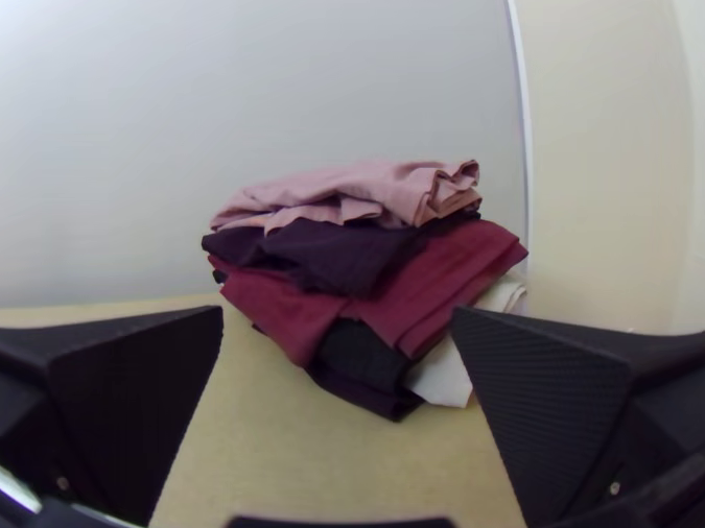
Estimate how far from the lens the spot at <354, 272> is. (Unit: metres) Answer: About 0.266 metres.
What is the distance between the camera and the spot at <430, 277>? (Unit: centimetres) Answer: About 26.8 centimetres.
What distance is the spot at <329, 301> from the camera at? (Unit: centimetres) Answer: About 30.0 centimetres.
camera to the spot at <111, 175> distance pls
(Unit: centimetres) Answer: About 51.5 centimetres.
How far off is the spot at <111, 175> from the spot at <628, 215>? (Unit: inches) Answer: About 36.1 inches.
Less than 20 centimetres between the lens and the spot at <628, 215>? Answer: No.
